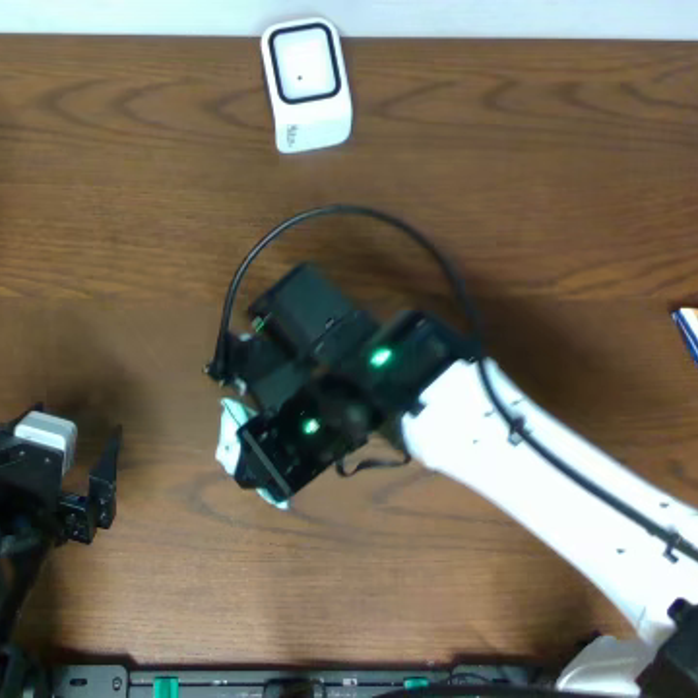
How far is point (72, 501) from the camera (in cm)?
70.7
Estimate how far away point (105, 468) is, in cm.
73.2
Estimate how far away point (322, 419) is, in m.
0.638
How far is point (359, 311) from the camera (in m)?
0.601
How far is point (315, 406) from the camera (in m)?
0.651
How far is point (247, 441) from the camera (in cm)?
66.5
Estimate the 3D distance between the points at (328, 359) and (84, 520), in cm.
26.2
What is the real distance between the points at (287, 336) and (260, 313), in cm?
2.6
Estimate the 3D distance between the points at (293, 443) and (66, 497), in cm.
19.1
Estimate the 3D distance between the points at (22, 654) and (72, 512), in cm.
11.3
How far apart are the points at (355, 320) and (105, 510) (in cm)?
28.4
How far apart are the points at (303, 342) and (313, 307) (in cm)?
3.1
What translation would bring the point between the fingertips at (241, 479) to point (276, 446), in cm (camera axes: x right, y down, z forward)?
2.7, -3.9, -9.3
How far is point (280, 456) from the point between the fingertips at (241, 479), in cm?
10.5
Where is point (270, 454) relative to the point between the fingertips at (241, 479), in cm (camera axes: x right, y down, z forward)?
2.3, -3.4, -9.9
